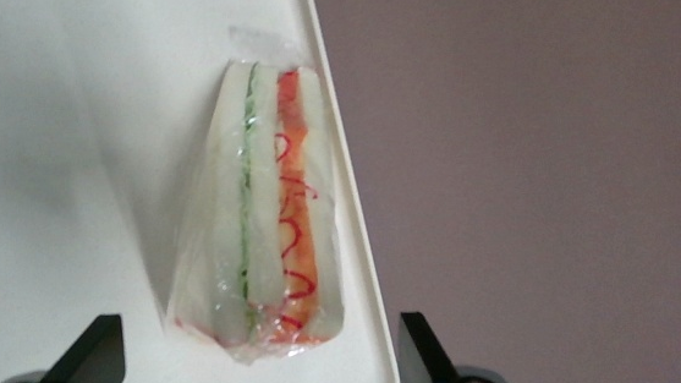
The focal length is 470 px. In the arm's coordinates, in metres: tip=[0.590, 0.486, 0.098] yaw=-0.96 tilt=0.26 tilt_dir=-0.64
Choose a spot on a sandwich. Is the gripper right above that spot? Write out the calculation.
Sandwich: pixel (267, 217)
Where the gripper would land: (251, 288)
Gap right in the image ≈ 0.008 m
Gap up in the image ≈ 0.026 m
Image right, in the arm's axes = (cos(yaw), sin(yaw)) = (cos(-0.96), sin(-0.96)) = (0.574, -0.819)
Image up, in the arm's axes = (-sin(yaw), cos(yaw)) = (0.819, 0.574)
Move = gap right × image right + gap up × image up = 0.008 × (0.574, -0.819) + 0.026 × (0.819, 0.574) = (0.026, 0.008) m
Goal = tip + move = (0.590, 0.486) + (0.026, 0.008) = (0.616, 0.494) m
Distance to move = √(0.026² + 0.008²) = 0.027 m
Lined up (within 0.02 m)? 0.027 ≥ 0.02, so no
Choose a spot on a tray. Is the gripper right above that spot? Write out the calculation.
Tray: pixel (44, 105)
Where the gripper would land: (251, 288)
Gap right in the image ≈ -0.086 m
Gap up in the image ≈ 0.075 m
Image right, in the arm's axes = (cos(yaw), sin(yaw)) = (cos(-0.96), sin(-0.96)) = (0.574, -0.819)
Image up, in the arm's axes = (-sin(yaw), cos(yaw)) = (0.819, 0.574)
Move = gap right × image right + gap up × image up = -0.086 × (0.574, -0.819) + 0.075 × (0.819, 0.574) = (0.012, 0.113) m
Goal = tip + move = (0.590, 0.486) + (0.012, 0.113) = (0.602, 0.599) m
Distance to move = √(0.012² + 0.113²) = 0.114 m
Lined up (within 0.02 m)? 0.114 ≥ 0.02, so no
